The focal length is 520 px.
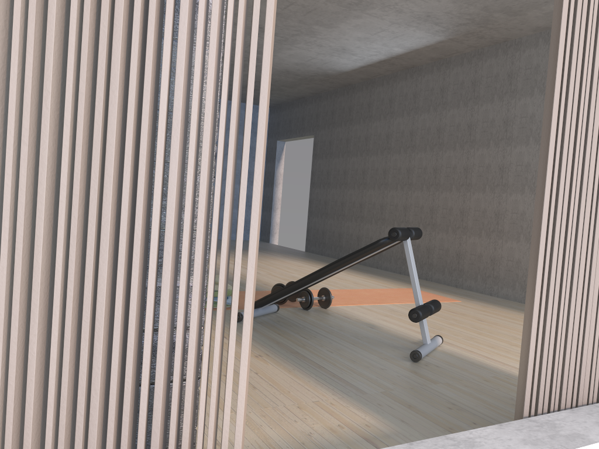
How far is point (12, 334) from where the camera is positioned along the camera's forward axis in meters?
0.88

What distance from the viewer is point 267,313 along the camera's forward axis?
3.82 m

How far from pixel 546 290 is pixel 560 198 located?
0.29 m

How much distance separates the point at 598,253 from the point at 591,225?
0.34 ft

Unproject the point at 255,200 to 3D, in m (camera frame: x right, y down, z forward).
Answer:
(-0.09, -0.05, 1.09)

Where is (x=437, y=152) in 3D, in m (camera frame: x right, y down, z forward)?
(1.72, -0.90, 6.44)

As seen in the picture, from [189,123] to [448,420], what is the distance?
1.57 m

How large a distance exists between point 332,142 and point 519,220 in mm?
3856

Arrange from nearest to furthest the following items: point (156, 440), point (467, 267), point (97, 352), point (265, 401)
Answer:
point (97, 352) < point (156, 440) < point (265, 401) < point (467, 267)

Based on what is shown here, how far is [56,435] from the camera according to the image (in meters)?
0.95

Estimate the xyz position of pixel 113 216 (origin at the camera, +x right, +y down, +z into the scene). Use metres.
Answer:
(-0.34, -0.02, 0.96)

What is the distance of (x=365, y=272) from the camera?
6.83 m

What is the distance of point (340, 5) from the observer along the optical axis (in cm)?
497

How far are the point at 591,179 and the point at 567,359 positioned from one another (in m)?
0.58

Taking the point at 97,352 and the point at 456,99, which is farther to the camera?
the point at 456,99

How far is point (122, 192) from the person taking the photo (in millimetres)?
955

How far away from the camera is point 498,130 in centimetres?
566

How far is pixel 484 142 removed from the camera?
19.1ft

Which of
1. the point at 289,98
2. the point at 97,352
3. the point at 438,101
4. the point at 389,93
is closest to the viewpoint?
the point at 97,352

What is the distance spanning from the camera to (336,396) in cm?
231

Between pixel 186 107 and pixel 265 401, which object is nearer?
pixel 186 107

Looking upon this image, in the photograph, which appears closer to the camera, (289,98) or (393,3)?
(393,3)

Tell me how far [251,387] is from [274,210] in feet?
26.8
